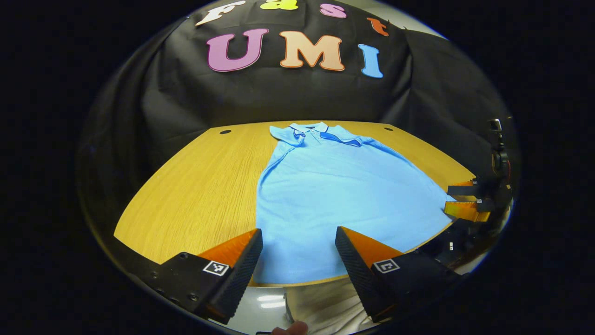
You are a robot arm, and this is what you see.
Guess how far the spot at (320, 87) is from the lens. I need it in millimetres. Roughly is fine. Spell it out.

Six hundred twenty-eight millimetres

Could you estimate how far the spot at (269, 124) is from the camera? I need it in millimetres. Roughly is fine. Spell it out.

Six hundred forty-five millimetres

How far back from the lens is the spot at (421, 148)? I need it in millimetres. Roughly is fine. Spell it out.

Four hundred forty-two millimetres

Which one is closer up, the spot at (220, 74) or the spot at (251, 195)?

The spot at (251, 195)

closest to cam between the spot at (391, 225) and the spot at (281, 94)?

The spot at (391, 225)

